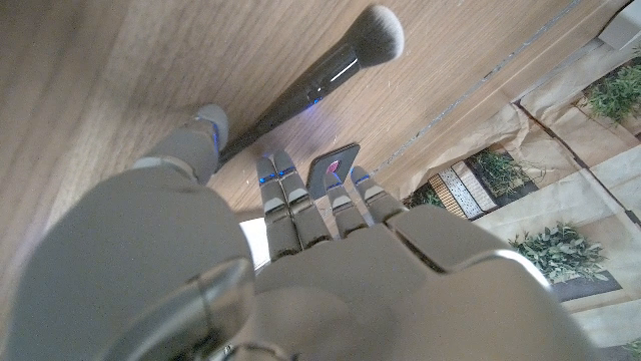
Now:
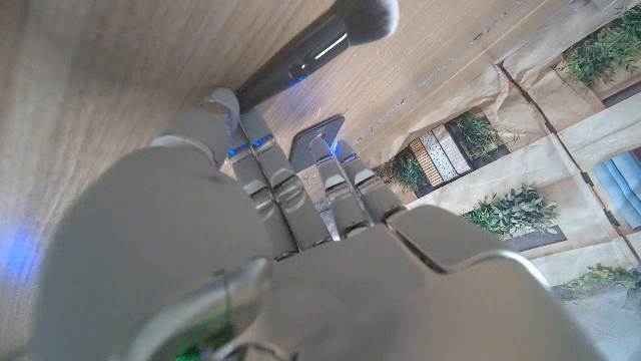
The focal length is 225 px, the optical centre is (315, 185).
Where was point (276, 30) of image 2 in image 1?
[298, 60]
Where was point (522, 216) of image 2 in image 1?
[562, 258]
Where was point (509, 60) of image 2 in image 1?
[526, 99]
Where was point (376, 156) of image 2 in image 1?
[394, 192]
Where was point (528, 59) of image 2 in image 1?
[546, 97]
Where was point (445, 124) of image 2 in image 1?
[464, 161]
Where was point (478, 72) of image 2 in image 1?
[494, 110]
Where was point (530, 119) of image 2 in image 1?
[556, 155]
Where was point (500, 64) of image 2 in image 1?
[517, 103]
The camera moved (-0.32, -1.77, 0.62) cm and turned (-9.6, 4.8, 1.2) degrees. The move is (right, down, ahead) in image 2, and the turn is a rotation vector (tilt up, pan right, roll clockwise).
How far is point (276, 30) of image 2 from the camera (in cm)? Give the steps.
In image 1: (298, 60)
Lens distortion: small, but non-square pixels can throw off triangulation
Depth by eye ≈ 11.4 cm
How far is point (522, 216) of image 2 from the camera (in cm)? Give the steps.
In image 1: (562, 258)
Lens distortion: small
Corrected for the turn = (562, 258) rotated by (9.6, -4.8, -1.2) degrees = (517, 210)
Parallax in y = 210 - 216 = -6 px, too small to triangulate
Depth by eye ≈ 47.9 cm
